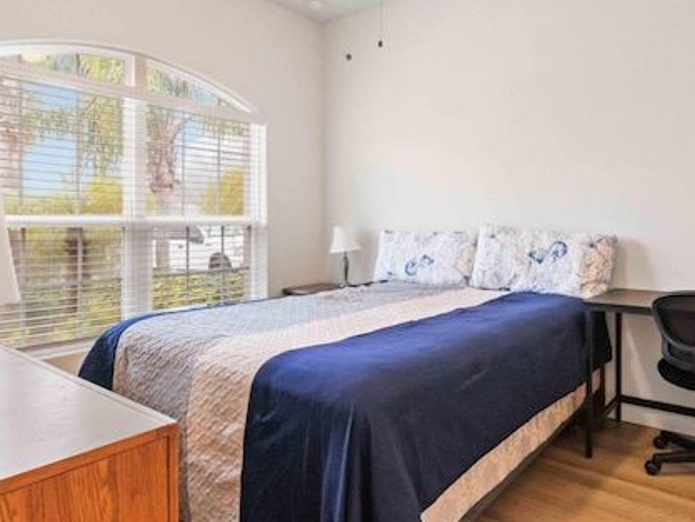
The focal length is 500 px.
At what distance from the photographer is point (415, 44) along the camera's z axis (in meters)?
3.72

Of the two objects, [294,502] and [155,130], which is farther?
[155,130]

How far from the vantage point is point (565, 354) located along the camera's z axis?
7.64 ft

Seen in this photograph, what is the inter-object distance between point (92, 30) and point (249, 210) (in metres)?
1.54

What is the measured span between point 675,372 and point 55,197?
3.39 meters

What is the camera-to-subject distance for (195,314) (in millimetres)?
2490

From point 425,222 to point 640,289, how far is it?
1.56m

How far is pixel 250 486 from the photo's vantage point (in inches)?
64.1

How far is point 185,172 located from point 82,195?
0.68 metres

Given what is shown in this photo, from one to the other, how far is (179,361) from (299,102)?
2847 millimetres

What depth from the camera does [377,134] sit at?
4.04 metres

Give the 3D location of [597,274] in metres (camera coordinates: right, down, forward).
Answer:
(1.43, 0.07, 2.71)

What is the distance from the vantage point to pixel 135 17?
3.14 meters

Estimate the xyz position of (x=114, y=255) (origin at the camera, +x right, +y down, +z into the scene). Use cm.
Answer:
(-143, -4, 323)

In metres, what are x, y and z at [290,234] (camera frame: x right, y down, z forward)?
(-0.46, -0.23, 4.21)

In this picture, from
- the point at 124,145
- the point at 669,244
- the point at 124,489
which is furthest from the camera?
the point at 124,145

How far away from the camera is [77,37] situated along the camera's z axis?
2.89 m

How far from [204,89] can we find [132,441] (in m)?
3.08

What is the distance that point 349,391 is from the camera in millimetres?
1422

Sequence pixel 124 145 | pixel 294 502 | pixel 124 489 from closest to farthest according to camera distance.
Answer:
pixel 124 489 < pixel 294 502 < pixel 124 145

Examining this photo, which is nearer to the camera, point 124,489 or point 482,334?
point 124,489

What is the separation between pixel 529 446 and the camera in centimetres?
211

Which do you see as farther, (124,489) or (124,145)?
(124,145)
